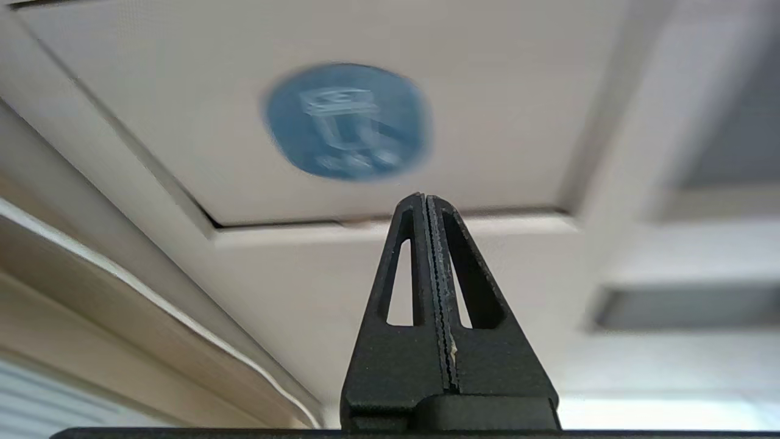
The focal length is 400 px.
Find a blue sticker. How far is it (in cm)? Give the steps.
Pixel: (347, 121)
Endpoints: (265, 121), (425, 121)
Size in the image = 425 - 265 = 160 px
True size ≈ 9.9 cm
Depth = focal length × true size / size in the image = 400 × 9.9 / 160 = 24.8 cm
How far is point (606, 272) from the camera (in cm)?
37.8
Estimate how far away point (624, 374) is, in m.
0.719
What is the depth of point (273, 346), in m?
0.516
